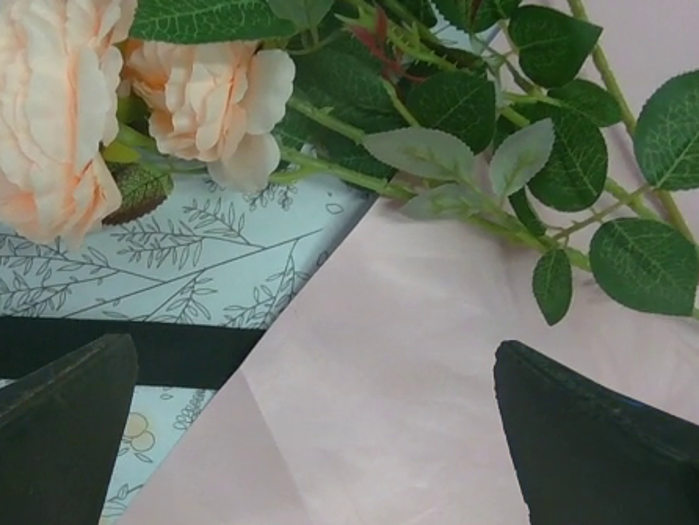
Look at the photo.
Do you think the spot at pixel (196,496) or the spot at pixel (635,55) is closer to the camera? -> The spot at pixel (196,496)
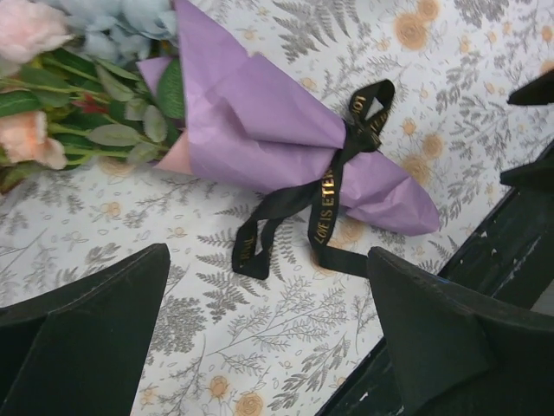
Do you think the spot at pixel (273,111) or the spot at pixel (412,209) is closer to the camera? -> The spot at pixel (273,111)
